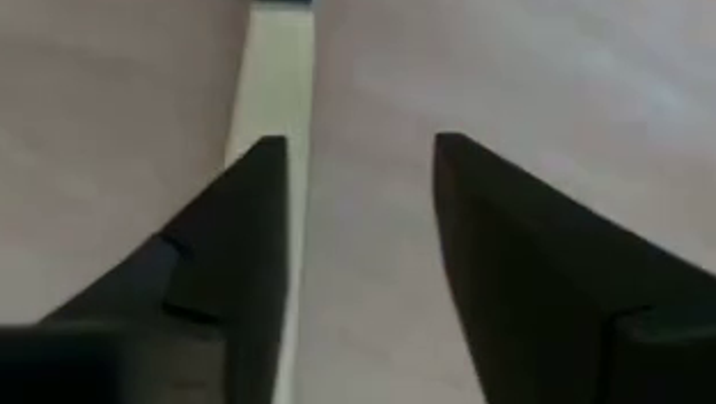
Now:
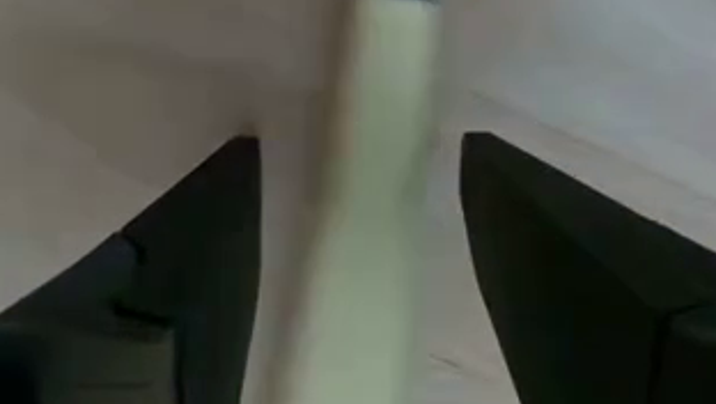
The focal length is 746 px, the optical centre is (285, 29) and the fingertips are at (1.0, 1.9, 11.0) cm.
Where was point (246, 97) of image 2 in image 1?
[158, 93]
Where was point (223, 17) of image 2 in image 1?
[134, 23]
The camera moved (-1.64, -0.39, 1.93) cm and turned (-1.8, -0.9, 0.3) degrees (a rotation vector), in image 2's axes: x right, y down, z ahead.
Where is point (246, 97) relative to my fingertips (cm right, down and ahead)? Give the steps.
In image 1: (158, 93)
Lens distortion: small
With the camera's turn undone = (158, 93) rotated by (1.8, 0.9, -0.3) degrees = (171, 70)
Disparity in x = 171 − 246 = -75 px
Pixels from centre = 171 − 285 = -114 px
Depth = (focal length × move right − pixels from centre × move ahead) ÷ disparity = (746 × (-1.64) − (-114) × 1.93) ÷ (-75) = (-1223.44 − (-220.02)) ÷ (-75) = -1003.42 ÷ (-75) = 13.4 cm
Right of the camera = (x − centre x) × depth ÷ focal length = (246 − 285) × 13.4 ÷ 746 = -0.7 cm
Down from the camera = (y − centre y) × depth ÷ focal length = (97 − 29) × 13.4 ÷ 746 = 1.2 cm
Offset = (right, down, depth) − fingertips = (-0.7, 1.2, 13.4) − (1.0, 1.9, 11.0) = (-1.7, -0.7, 2.4) cm
Between the fingers? no
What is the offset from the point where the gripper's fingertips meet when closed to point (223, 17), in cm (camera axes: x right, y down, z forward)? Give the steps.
In image 1: (134, 23)
Lens distortion: small
With the camera's turn undone = (134, 23) rotated by (1.8, 0.9, -0.3) degrees = (146, 0)
Disparity in x = 146 − 223 = -77 px
Pixels from centre = 146 − 285 = -139 px
Depth = (focal length × move right − pixels from centre × move ahead) ÷ disparity = (746 × (-1.64) − (-139) × 1.93) ÷ (-77) = (-1223.44 − (-268.27)) ÷ (-77) = -955.17 ÷ (-77) = 12.4 cm
Right of the camera = (x − centre x) × depth ÷ focal length = (223 − 285) × 12.4 ÷ 746 = -1.0 cm
Down from the camera = (y − centre y) × depth ÷ focal length = (17 − 29) × 12.4 ÷ 746 = -0.2 cm
Offset = (right, down, depth) − fingertips = (-1.0, -0.2, 12.4) − (1.0, 1.9, 11.0) = (-2.0, -2.1, 1.4) cm
Between the fingers? no
